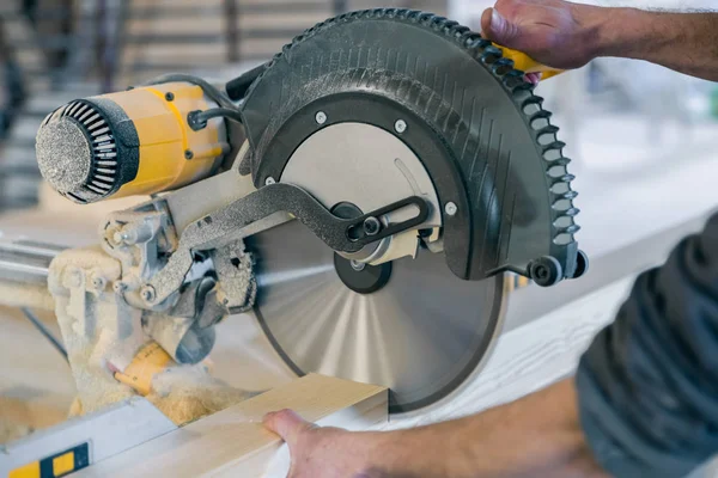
Between the metal bracket at (265,219) and the yellow motor housing at (129,142), the distance is 16 cm.
The miter saw sits 139 cm from the camera.
Between the circular saw blade at (376,324) and the spot at (188,126), the distance is 31 cm.
The yellow saw handle at (528,63) and the spot at (232,359) sit about 53 cm from each other.
Seen from the camera, the yellow motor housing lies at a depth of 141 cm.
The metal bracket at (265,219) appears at a camera distance of 143 cm.
